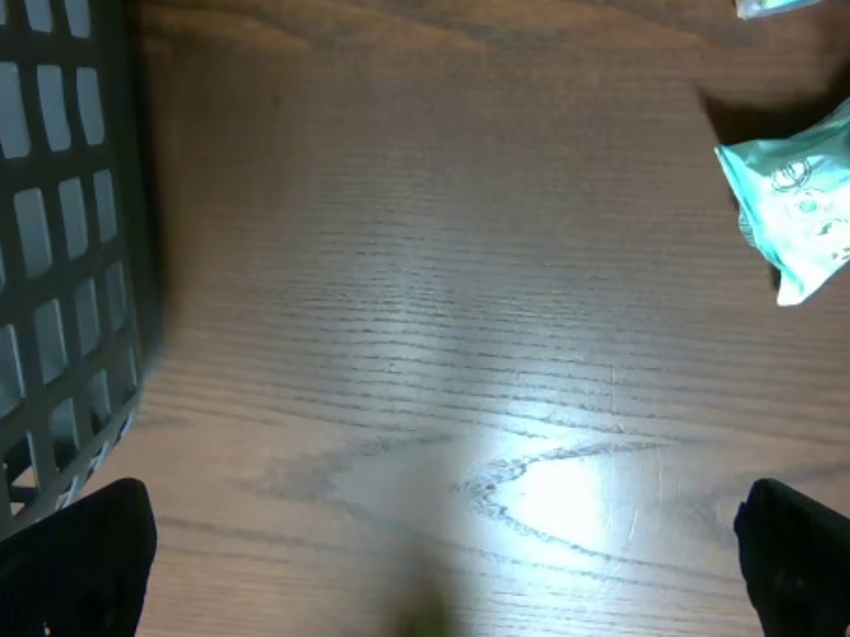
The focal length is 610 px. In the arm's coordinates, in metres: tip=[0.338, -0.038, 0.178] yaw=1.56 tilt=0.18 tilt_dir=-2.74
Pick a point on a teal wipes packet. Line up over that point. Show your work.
Teal wipes packet: at (819, 200)
Spot straight below the gripper: (468, 256)
Offset right in the picture ≈ 0.128 m
Offset up in the picture ≈ 0.032 m
Picture right, in the arm's axes = (cos(yaw), sin(yaw)) = (cos(1.56), sin(1.56)) = (0.011, 1.000)
Picture up, in the arm's axes = (-sin(yaw), cos(yaw)) = (-1.000, 0.011)
Move = offset right × picture right + offset up × picture up = 0.128 × (0.011, 1.000) + 0.032 × (-1.000, 0.011) = (-0.031, 0.128) m
New position = tip + move = (0.338, -0.038) + (-0.031, 0.128) = (0.307, 0.090) m
Length of the move = √((-0.031)² + 0.128²) = 0.132 m
Lined up before moving (within 0.02 m)? 0.132 ≥ 0.02, so no
